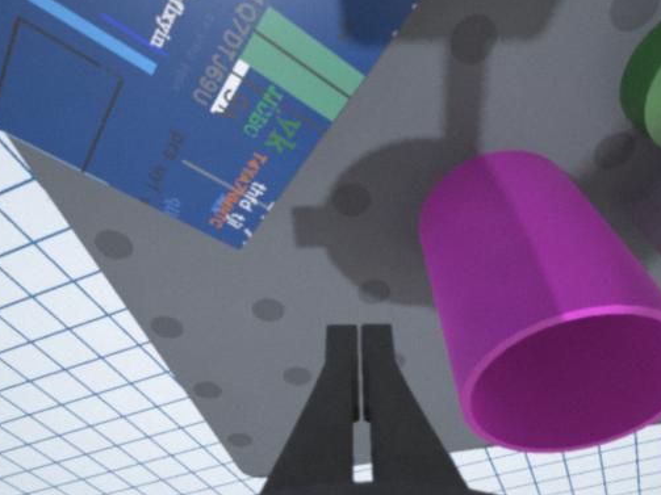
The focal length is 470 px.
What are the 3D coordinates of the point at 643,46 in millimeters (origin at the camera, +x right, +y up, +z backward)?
(115, 74, -164)

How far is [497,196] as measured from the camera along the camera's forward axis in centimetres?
16.9

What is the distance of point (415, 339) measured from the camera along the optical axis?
26.4 cm

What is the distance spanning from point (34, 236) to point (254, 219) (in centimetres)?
10.9

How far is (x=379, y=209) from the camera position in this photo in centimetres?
21.2

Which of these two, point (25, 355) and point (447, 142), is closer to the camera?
point (447, 142)

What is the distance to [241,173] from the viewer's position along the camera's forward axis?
18.4 cm

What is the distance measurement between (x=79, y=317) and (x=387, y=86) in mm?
200

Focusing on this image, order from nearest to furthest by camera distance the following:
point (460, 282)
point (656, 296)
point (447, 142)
point (656, 296), point (460, 282), point (447, 142)

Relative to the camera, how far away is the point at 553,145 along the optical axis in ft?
0.627

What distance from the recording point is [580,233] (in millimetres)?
144

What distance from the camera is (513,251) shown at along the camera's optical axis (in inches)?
5.71

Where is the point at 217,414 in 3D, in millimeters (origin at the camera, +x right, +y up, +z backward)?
(-73, -109, -309)

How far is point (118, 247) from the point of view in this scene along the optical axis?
228 millimetres

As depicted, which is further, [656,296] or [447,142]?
[447,142]

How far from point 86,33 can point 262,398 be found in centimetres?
22.2

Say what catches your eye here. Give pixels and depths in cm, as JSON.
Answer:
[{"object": "mug", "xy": [532, 277], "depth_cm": 13.4}]

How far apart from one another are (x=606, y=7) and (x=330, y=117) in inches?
4.16
